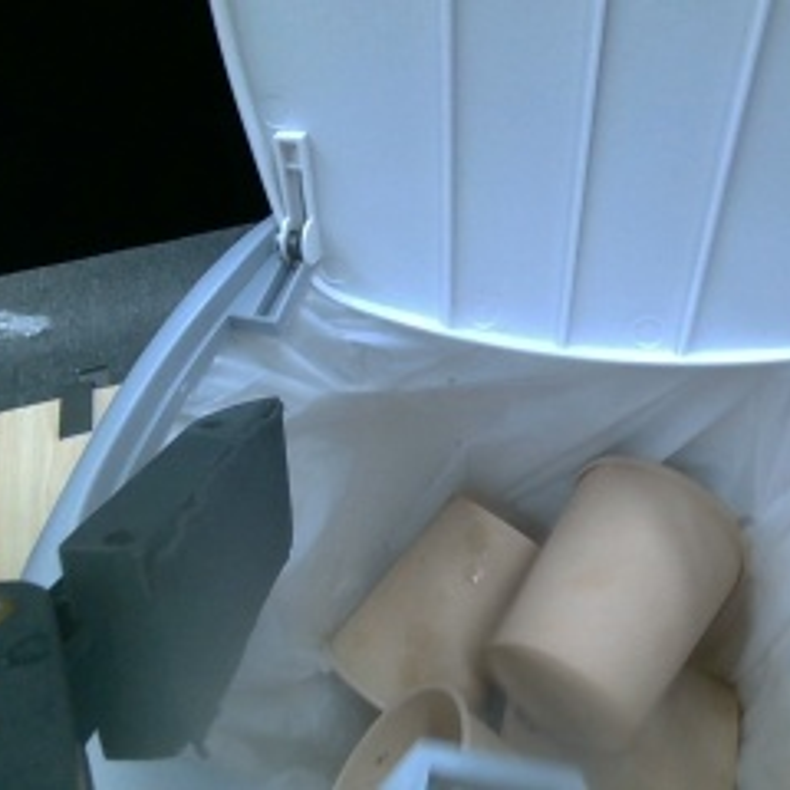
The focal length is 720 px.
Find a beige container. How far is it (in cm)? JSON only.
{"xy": [636, 567], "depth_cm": 23.8}
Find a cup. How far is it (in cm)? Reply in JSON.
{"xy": [429, 715], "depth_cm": 22.9}
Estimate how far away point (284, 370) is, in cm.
19.5
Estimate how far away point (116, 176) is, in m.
1.261
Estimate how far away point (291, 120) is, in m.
0.176
